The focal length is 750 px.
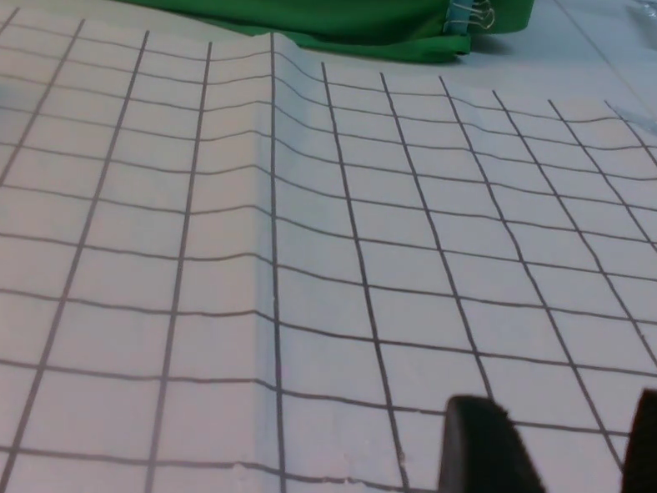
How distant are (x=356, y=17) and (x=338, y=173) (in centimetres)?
17.4

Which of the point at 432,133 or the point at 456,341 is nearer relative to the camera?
the point at 456,341

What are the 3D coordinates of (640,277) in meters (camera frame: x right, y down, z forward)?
(0.180, 0.018, 0.452)

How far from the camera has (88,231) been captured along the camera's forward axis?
38.6cm

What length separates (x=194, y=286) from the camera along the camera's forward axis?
0.368 meters

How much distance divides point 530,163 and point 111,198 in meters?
0.291

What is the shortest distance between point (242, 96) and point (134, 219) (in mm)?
144

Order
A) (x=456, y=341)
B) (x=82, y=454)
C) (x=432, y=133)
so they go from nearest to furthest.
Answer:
(x=82, y=454) → (x=456, y=341) → (x=432, y=133)

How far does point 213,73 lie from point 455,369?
0.290 m

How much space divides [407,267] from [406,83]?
233 mm

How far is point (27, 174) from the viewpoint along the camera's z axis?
0.414 m

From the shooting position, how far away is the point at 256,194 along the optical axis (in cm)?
43.0

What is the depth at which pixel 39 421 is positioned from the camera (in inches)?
11.47

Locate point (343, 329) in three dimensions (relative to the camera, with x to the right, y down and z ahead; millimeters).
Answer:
(7, 41, 368)

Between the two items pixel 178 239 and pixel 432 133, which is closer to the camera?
pixel 178 239

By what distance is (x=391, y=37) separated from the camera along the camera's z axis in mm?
614

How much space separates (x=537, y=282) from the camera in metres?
0.430

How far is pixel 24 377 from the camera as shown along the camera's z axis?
307 mm

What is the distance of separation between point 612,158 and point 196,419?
385mm

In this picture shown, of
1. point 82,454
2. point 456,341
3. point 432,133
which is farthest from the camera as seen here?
point 432,133

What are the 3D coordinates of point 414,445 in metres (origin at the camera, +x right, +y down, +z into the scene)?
(0.036, 0.083, 0.318)

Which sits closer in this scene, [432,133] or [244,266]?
[244,266]

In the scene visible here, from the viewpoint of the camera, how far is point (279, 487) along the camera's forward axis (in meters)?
0.288
